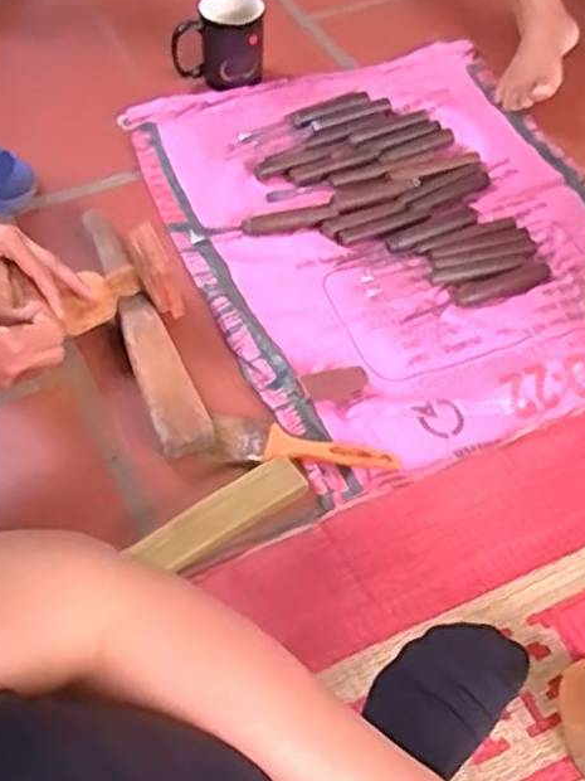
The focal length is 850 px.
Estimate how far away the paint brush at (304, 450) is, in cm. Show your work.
Edge pixels: (213, 440), (400, 460)
Physical size parallel to the image plane: about 17.2 cm
Apparent size = sqrt((400 - 213)^2 + (460 - 440)^2) = 188 px
Distance = focal length * physical size / apparent size = 850 * 17.2 / 188 = 77.8 cm
